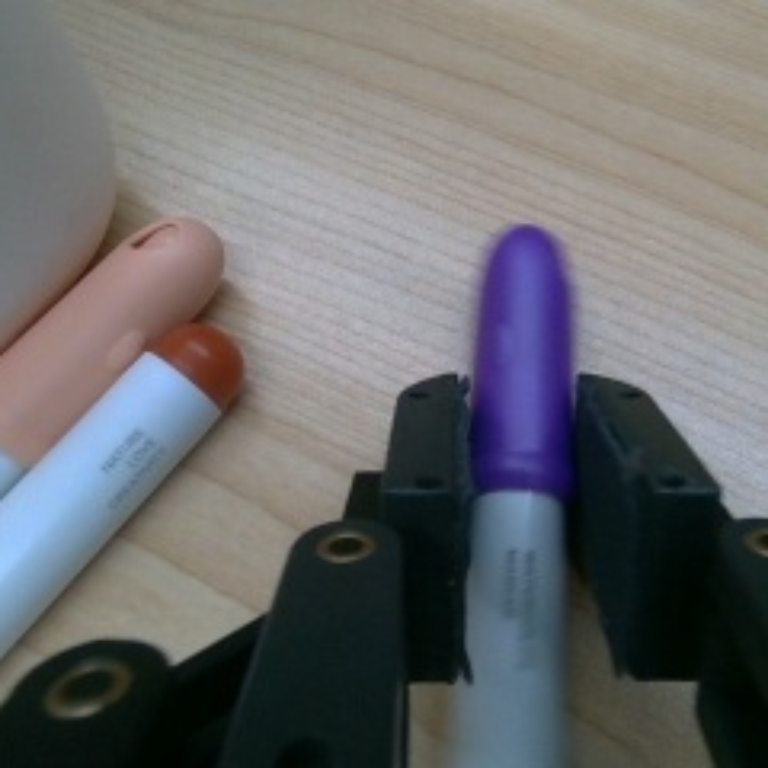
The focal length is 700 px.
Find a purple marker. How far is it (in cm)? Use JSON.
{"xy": [510, 705], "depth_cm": 7.4}
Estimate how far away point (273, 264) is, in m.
0.13
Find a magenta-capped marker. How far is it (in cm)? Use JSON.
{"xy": [523, 360], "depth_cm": 9.2}
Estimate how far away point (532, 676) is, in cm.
7.5
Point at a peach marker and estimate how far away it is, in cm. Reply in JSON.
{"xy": [152, 283], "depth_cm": 11.0}
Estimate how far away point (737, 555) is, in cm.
6.5
